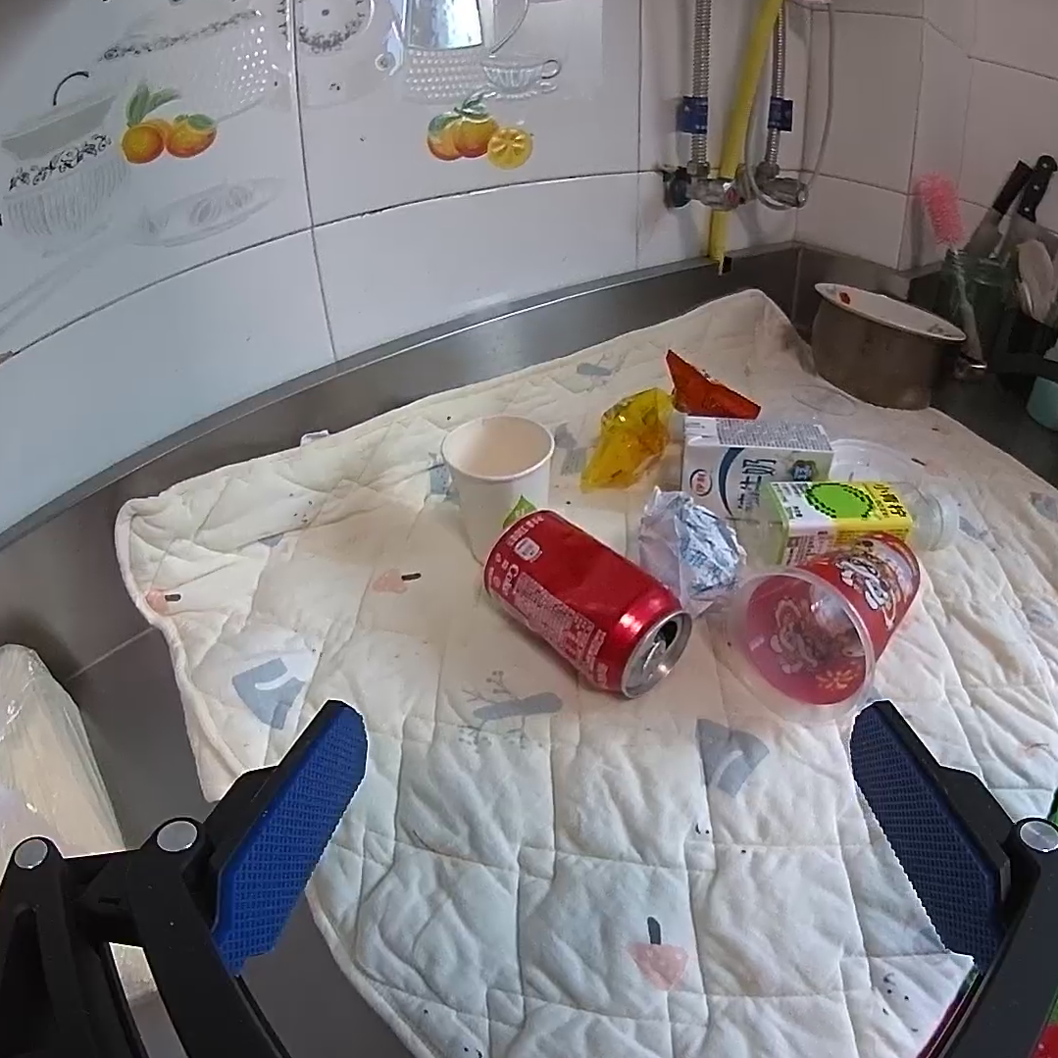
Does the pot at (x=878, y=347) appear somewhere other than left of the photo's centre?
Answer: Yes.
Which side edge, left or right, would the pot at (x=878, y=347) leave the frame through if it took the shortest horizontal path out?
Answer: Right.
